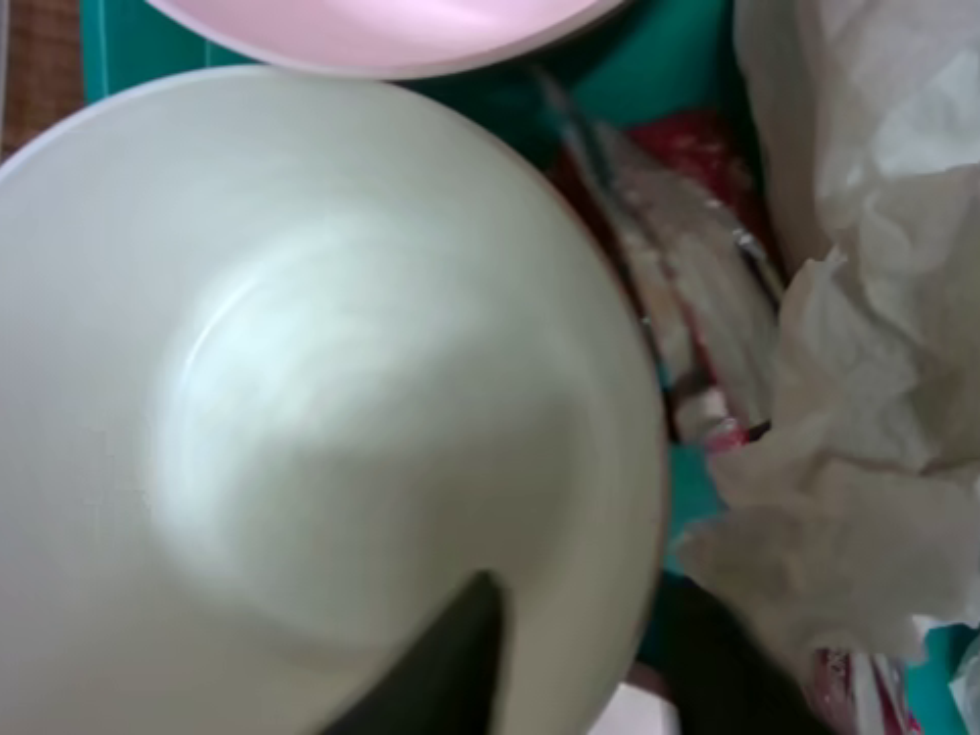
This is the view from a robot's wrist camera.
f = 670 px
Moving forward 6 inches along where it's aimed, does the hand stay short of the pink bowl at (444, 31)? nope
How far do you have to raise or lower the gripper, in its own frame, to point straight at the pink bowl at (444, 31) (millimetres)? 75 millimetres up
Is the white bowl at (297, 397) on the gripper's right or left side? left
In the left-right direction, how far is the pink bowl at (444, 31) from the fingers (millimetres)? 26 millimetres to the left
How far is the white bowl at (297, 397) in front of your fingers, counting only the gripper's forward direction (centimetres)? 4.2 centimetres
